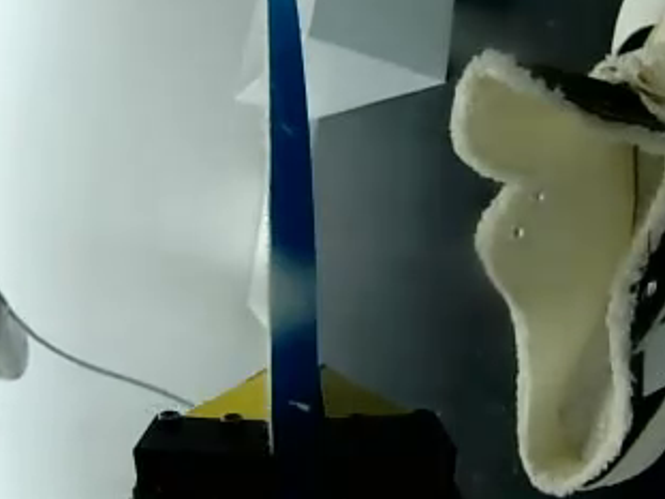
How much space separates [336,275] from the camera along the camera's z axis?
1.906 ft

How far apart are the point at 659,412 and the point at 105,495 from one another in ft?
6.293

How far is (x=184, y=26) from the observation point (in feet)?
4.456

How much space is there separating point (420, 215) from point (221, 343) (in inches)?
51.19

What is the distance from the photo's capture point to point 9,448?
1.295 m

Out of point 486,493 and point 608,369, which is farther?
point 486,493

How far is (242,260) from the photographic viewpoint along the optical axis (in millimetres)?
1556

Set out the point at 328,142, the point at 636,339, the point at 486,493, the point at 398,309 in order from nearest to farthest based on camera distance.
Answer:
1. the point at 636,339
2. the point at 486,493
3. the point at 398,309
4. the point at 328,142

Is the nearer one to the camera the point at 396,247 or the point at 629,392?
the point at 629,392

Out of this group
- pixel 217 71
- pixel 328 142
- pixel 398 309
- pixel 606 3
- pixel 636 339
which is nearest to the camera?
pixel 636 339

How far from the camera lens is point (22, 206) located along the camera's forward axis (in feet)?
4.105

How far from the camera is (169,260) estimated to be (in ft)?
4.807

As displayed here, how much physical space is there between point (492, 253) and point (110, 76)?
1.487 meters

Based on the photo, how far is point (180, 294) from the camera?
1494mm

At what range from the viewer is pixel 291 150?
101 mm

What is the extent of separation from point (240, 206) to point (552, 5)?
1.345 m

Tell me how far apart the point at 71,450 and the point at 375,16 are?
176.2 cm

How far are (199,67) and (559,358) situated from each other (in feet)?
4.869

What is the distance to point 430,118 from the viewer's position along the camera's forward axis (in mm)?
418

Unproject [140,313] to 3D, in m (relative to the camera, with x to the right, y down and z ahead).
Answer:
(-0.657, 0.230, 1.451)

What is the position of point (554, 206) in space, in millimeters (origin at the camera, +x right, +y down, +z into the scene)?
(100, -17, 185)

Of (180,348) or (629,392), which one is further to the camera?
(180,348)

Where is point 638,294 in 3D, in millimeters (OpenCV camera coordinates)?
(98, 16, 121)
